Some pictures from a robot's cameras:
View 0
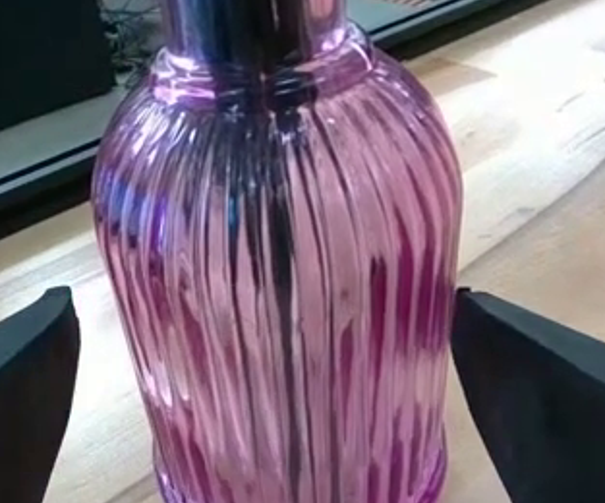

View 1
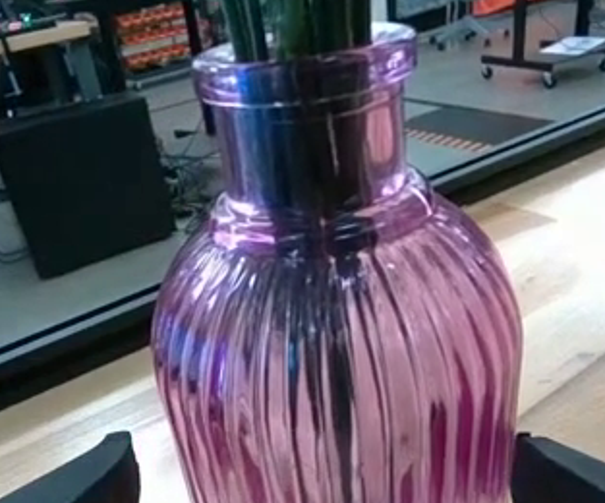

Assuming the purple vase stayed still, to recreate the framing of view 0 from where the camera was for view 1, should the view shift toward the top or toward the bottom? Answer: toward the bottom
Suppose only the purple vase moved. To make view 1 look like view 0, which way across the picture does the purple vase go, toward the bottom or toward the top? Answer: toward the top
